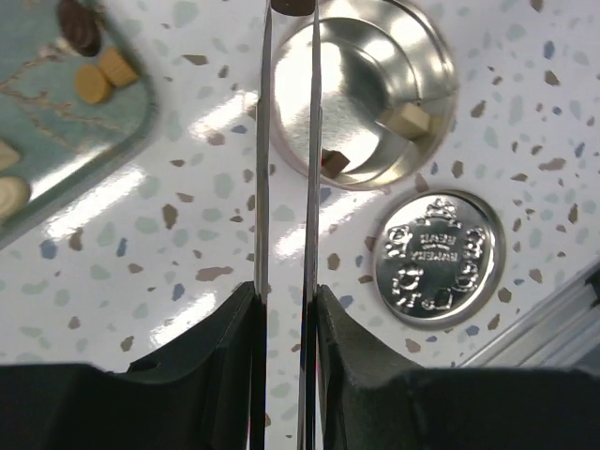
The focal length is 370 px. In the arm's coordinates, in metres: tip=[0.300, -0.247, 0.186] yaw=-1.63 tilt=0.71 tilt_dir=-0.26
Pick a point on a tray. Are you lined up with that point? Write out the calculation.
Tray: pixel (55, 122)
Where the gripper would land if lowered vertically: (259, 228)
Gap right in the picture ~ -0.148 m
Gap up in the picture ~ 0.081 m
Picture right, in the arm's axes = (cos(yaw), sin(yaw)) = (cos(-1.63), sin(-1.63)) = (-0.059, -0.998)
Picture up, in the arm's axes = (-sin(yaw), cos(yaw)) = (0.998, -0.059)
Move = gap right * picture right + gap up * picture up = -0.148 * (-0.059, -0.998) + 0.081 * (0.998, -0.059) = (0.090, 0.143) m
Target = tip + move = (0.300, -0.247) + (0.090, 0.143) = (0.390, -0.104) m
Length of the move = sqrt(0.090**2 + 0.143**2) = 0.169 m
Lined up (within 0.02 m)? 0.169 >= 0.02, so no
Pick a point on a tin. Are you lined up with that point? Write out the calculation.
Tin: pixel (442, 75)
Where the gripper would land if lowered vertically: (259, 228)
Gap right in the picture ~ 0.132 m
Gap up in the picture ~ 0.119 m
Picture right, in the arm's axes = (cos(yaw), sin(yaw)) = (cos(-1.63), sin(-1.63)) = (-0.059, -0.998)
Picture up, in the arm's axes = (-sin(yaw), cos(yaw)) = (0.998, -0.059)
Move = gap right * picture right + gap up * picture up = 0.132 * (-0.059, -0.998) + 0.119 * (0.998, -0.059) = (0.111, -0.139) m
Target = tip + move = (0.300, -0.247) + (0.111, -0.139) = (0.411, -0.386) m
Length of the move = sqrt(0.111**2 + (-0.139)**2) = 0.178 m
Lined up (within 0.02 m)? 0.178 >= 0.02, so no
